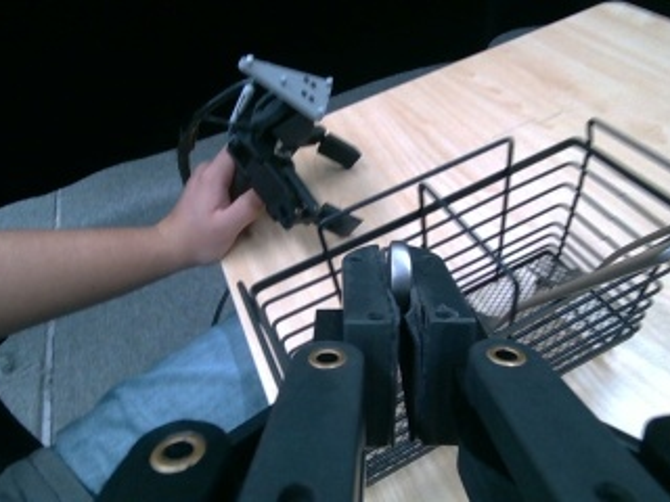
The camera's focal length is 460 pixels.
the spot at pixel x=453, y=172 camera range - 17.0 in.
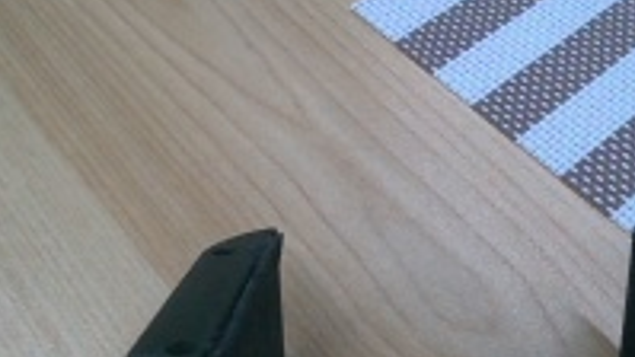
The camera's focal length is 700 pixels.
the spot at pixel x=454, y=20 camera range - 5.8 in.
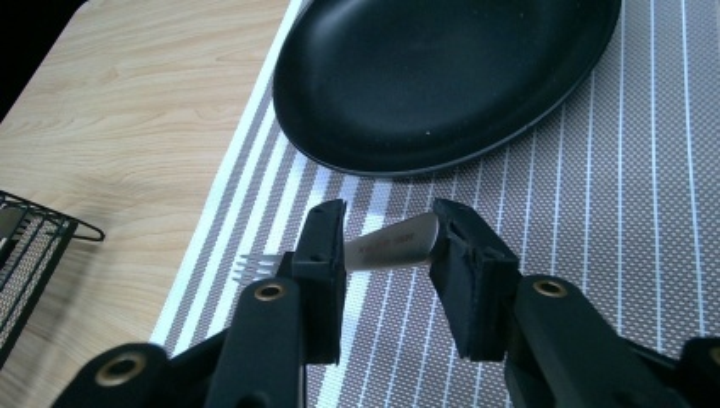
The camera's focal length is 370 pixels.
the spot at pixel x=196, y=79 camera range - 14.3 in.
